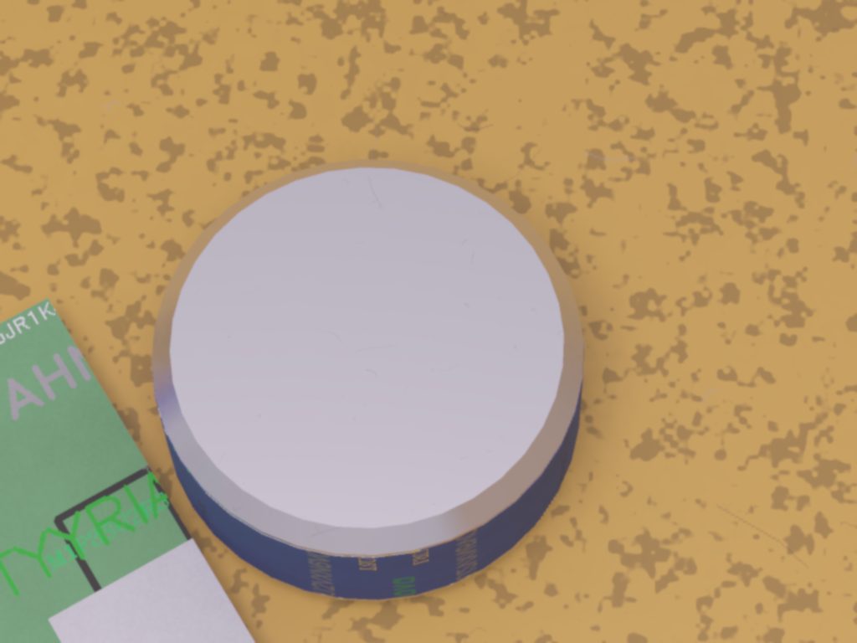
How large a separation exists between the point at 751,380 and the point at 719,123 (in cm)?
6.0

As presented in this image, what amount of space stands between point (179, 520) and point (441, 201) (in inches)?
3.24

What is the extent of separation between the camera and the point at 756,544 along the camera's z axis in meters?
0.58

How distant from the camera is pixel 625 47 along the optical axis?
2.078 ft

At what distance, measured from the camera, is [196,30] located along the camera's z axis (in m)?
0.64

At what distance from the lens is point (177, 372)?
565mm

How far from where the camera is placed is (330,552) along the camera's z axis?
0.55m

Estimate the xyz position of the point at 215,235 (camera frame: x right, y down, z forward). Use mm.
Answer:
(-42, -17, 577)

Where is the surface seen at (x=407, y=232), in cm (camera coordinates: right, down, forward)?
(-0.4, -1.8, 57.7)

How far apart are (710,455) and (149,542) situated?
0.379ft

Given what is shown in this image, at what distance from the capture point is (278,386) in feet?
1.85

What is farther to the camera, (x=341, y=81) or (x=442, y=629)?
(x=341, y=81)

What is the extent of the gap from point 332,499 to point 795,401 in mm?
105

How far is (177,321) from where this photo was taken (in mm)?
570

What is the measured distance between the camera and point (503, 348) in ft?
1.86

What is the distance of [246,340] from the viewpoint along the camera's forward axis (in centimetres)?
56.8

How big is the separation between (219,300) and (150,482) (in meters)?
0.04

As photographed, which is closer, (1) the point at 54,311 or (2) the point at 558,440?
(2) the point at 558,440

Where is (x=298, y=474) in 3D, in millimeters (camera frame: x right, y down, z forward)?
(-25, 29, 556)

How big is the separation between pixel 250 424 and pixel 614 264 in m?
0.10
